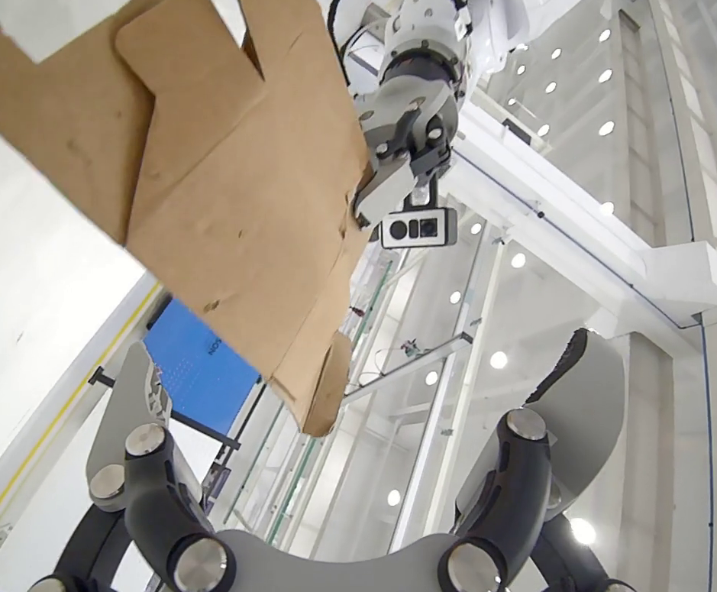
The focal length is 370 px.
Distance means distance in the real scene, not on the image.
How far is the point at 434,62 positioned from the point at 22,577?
3001mm

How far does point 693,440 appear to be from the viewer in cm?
262.8

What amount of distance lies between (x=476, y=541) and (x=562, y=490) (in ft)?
0.098

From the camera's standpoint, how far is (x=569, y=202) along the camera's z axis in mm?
3282

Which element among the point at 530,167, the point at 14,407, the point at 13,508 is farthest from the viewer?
the point at 530,167

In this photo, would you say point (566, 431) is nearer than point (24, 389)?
Yes

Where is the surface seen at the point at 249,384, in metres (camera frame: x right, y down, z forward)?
(-0.832, 0.657, 2.664)

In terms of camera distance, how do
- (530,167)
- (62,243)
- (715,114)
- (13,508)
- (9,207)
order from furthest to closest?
(715,114) > (530,167) > (13,508) > (62,243) > (9,207)

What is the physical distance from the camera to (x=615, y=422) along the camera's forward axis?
8.0 centimetres

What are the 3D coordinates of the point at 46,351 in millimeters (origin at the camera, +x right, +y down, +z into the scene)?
(-331, 60, 378)

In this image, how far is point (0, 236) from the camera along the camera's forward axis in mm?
243

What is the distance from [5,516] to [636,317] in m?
4.747

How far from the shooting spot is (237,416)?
2.603 m

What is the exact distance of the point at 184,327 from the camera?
2.601 metres

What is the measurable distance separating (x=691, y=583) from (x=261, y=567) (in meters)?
3.588

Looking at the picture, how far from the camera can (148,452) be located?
0.078 metres

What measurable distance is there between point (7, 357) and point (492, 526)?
1.389 ft

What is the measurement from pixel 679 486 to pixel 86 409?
13.562 feet

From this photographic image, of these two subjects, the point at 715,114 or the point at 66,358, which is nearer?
the point at 66,358

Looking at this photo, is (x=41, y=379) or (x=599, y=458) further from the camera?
(x=41, y=379)

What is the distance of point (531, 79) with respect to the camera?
5.615 metres

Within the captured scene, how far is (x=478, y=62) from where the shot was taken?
0.314 m

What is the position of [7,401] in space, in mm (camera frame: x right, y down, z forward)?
(-354, 106, 350)
